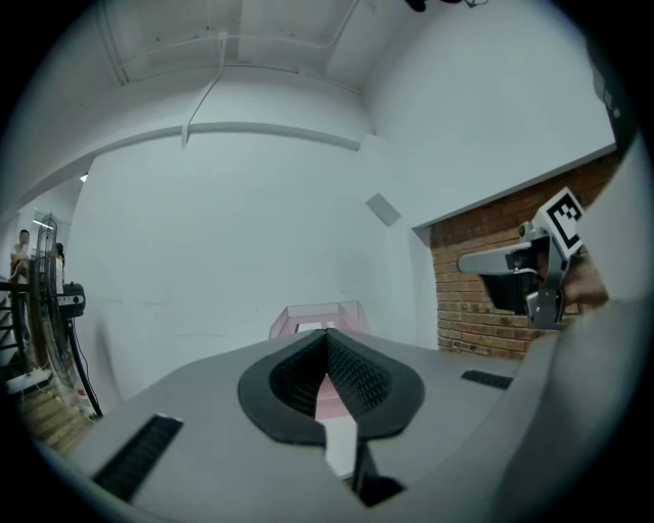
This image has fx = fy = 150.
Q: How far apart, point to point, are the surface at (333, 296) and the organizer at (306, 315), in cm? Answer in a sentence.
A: The distance of the surface at (333, 296) from the organizer at (306, 315) is about 21.6cm.
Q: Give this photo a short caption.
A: Gripper facing a pink container by a white wall
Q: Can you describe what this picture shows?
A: A fisheye view past a gripper with dark textured fingers shows a pink container near a white wall, with a brick wall and another device bearing a black-and-white marker on the right and a large fan on the left.
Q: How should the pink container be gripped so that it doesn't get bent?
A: Gently, by one edge
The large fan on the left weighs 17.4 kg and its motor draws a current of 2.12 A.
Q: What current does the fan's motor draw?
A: 2.12 A
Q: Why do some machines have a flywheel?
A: A flywheel stores rotational energy and helps keep the machine's speed steady.
